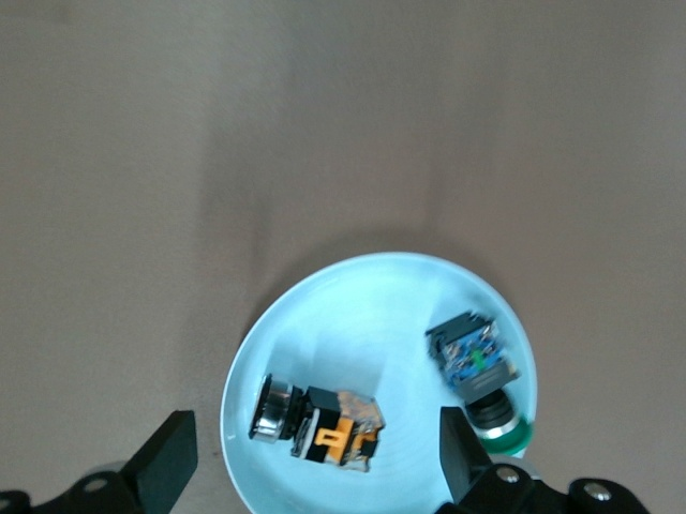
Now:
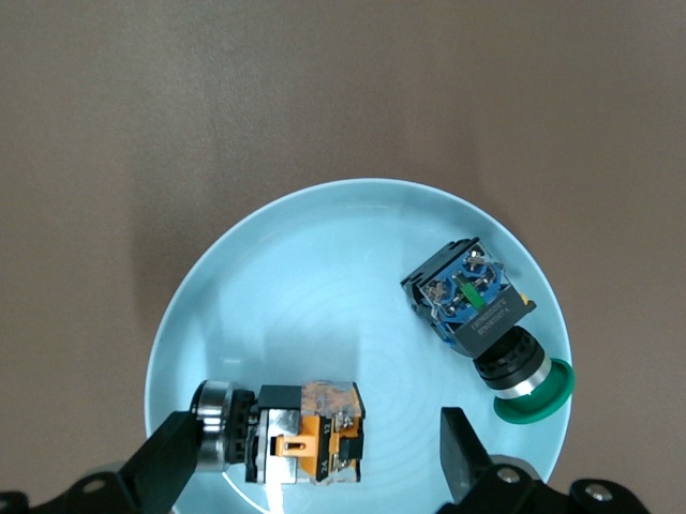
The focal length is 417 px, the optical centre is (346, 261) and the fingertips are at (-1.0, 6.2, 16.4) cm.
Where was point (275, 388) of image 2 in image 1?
[319, 391]
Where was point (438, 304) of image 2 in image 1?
[453, 360]
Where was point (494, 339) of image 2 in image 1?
[484, 394]
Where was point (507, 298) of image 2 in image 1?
[501, 367]
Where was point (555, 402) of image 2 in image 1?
[514, 448]
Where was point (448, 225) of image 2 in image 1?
[469, 298]
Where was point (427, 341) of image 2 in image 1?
[433, 379]
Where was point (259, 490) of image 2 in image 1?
[295, 463]
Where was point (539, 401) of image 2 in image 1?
[503, 444]
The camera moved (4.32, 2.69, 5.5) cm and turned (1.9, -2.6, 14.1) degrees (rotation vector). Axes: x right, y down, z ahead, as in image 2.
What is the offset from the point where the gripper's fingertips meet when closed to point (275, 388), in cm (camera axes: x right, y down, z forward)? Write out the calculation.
Match in image 1: (319, 391)
Lens distortion: small
Corrected for the turn = (319, 391) rotated by (-1.9, 2.6, -14.1) degrees = (372, 407)
Parallax in x = 372 - 275 = 97 px
Pixels from centre = 372 - 346 = 26 px
Depth = (focal length * move right - pixels from centre * move ahead) / parallax = (417 * 4.32 - 26 * 5.5) / 97 = (1801.44 - 143) / 97 = 1658.44 / 97 = 17.1 cm
Right of the camera = (x - centre x) * depth / focal length = (275 - 346) * 17.1 / 417 = -2.9 cm
Down from the camera = (y - centre y) * depth / focal length = (388 - 261) * 17.1 / 417 = 5.2 cm
Offset = (right, down, depth) - fingertips = (-2.9, 5.2, 17.1) - (-1.0, 6.2, 16.4) = (-1.9, -1.0, 0.7) cm
Between the fingers? maybe
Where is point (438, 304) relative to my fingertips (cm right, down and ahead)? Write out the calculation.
Match in image 1: (453, 360)
Lens distortion: small
Corrected for the turn = (453, 360) rotated by (-1.9, 2.6, -14.1) degrees = (497, 344)
Parallax in x = 497 - 438 = 59 px
Pixels from centre = 497 - 346 = 151 px
Depth = (focal length * move right - pixels from centre * move ahead) / parallax = (417 * 4.32 - 151 * 5.5) / 59 = (1801.44 - 830.5) / 59 = 970.94 / 59 = 16.5 cm
Right of the camera = (x - centre x) * depth / focal length = (438 - 346) * 16.5 / 417 = 3.6 cm
Down from the camera = (y - centre y) * depth / focal length = (304 - 261) * 16.5 / 417 = 1.7 cm
Offset = (right, down, depth) - fingertips = (3.6, 1.7, 16.5) - (-1.0, 6.2, 16.4) = (4.6, -4.5, 0.1) cm
Between the fingers? no
